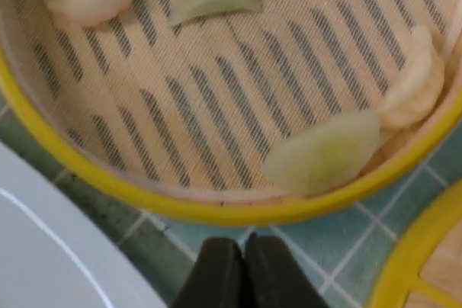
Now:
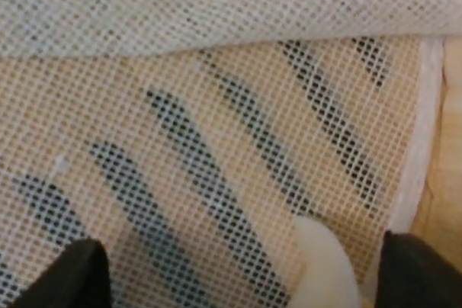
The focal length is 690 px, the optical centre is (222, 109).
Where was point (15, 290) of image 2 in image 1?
[309, 45]
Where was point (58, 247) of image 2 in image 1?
[323, 33]
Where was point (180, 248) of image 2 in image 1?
[366, 39]
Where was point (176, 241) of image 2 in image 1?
[364, 36]
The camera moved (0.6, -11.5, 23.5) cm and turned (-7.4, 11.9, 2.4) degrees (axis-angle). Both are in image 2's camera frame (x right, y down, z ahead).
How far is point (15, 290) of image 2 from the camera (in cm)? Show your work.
Match in image 1: (309, 45)
Lens distortion: small
With the camera's turn undone = (309, 45) rotated by (7.4, -11.9, -2.4) degrees = (161, -47)
Disparity in y = -47 − 290 = -337 px
Pixels from centre = -47 − 109 = -156 px
Depth = (focal length × move down − pixels from centre × move ahead) ÷ disparity = (690 × (-11.5) − (-156) × 23.5) ÷ (-337) = (-7935 − (-3666)) ÷ (-337) = -4269 ÷ (-337) = 12.7 cm
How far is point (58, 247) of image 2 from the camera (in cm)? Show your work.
Match in image 1: (323, 33)
Lens distortion: small
With the camera's turn undone = (323, 33) rotated by (7.4, -11.9, -2.4) degrees = (174, -60)
Disparity in y = -60 − 247 = -307 px
Pixels from centre = -60 − 109 = -169 px
Depth = (focal length × move down − pixels from centre × move ahead) ÷ disparity = (690 × (-11.5) − (-169) × 23.5) ÷ (-307) = (-7935 − (-3971.5)) ÷ (-307) = -3963.5 ÷ (-307) = 12.9 cm
